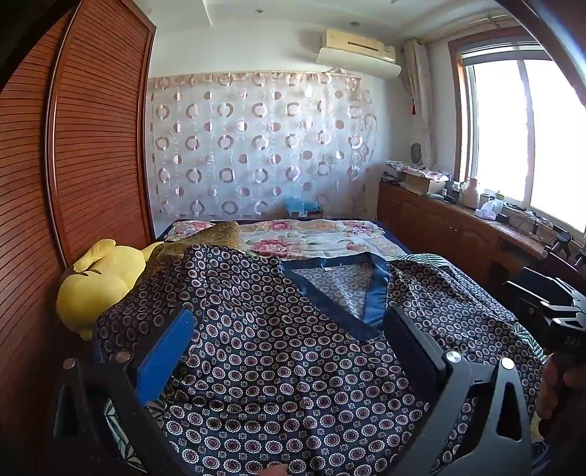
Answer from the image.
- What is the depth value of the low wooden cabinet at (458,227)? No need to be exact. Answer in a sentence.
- From where the picture was taken, the low wooden cabinet at (458,227) is about 128 centimeters away.
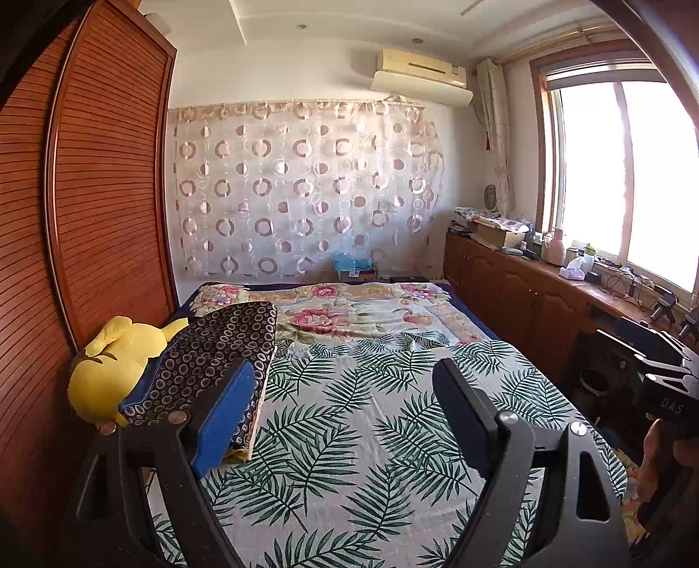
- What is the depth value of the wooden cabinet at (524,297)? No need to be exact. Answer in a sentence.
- From where the picture was taken, the wooden cabinet at (524,297) is about 143 centimeters away.
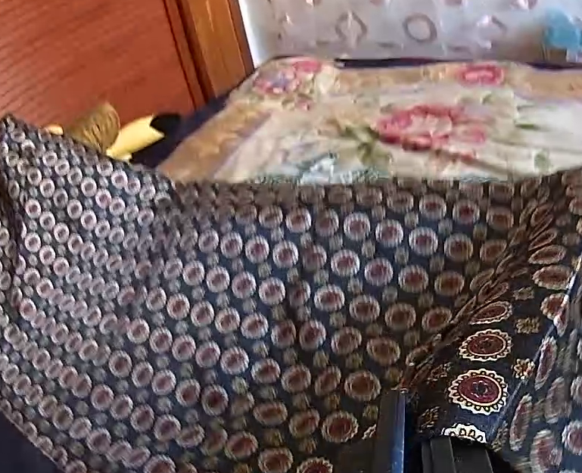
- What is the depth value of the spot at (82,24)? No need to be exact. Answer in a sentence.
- From where the picture was taken, the spot at (82,24) is about 105 centimeters away.
